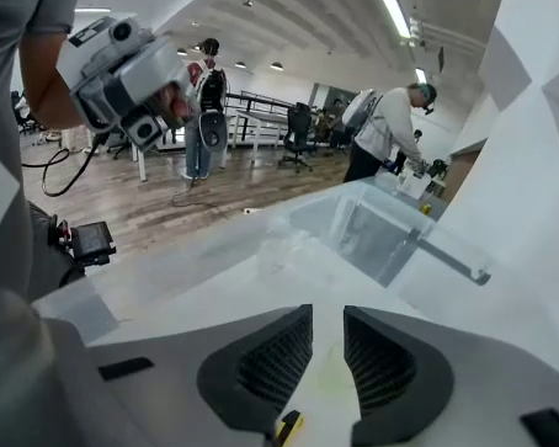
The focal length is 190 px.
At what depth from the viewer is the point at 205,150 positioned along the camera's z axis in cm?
213.4

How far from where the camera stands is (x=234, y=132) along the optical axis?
3.296m

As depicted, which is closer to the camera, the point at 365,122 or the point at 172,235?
the point at 365,122

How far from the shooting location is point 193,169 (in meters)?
2.193

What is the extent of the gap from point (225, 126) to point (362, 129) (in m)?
1.547

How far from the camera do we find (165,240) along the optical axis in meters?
1.460

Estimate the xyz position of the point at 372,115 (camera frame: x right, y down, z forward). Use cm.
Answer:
(63.0, -79.1, 110.3)

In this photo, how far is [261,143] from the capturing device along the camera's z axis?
12.832ft

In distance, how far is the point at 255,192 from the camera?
2.323 meters

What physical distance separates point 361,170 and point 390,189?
0.282m

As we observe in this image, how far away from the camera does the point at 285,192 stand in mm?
2475

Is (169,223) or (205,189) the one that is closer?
(169,223)

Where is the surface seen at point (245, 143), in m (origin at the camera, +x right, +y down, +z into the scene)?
(-0.723, -1.595, 3.658)

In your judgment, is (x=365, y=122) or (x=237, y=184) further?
(x=237, y=184)

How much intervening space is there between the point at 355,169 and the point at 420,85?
82.8 cm

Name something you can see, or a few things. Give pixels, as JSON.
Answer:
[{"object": "clear basket", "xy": [377, 233]}]

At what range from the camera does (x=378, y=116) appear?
1.079 meters

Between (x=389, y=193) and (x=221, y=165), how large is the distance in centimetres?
234.0
